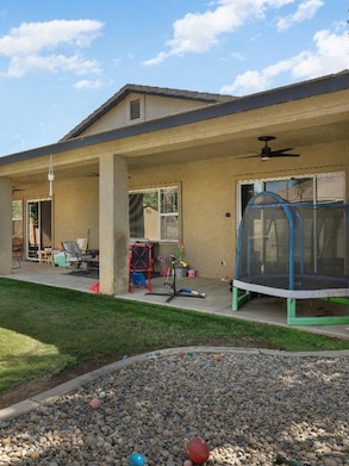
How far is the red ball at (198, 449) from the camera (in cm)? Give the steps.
Opposite edges: (197, 437), (197, 465)
Real span ≈ 16.2 cm
Span in the image = 465 − 437 = 28 px
Focal length ≈ 400 px
Depth = focal length × real span / span in the image = 400 × 16.2 / 28 = 231.4 cm
